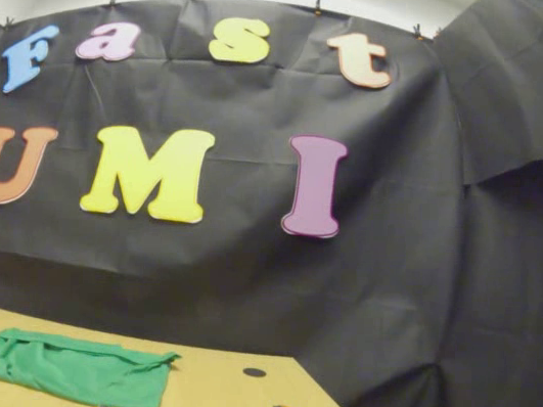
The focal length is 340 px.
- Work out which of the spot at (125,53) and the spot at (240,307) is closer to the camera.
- the spot at (240,307)
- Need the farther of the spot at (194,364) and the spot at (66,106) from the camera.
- the spot at (66,106)
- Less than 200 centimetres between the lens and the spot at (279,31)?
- yep
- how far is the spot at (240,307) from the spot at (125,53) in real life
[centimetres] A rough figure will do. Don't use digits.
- one hundred three centimetres
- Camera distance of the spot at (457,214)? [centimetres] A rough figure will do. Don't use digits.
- eighty-seven centimetres
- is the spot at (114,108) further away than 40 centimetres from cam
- yep
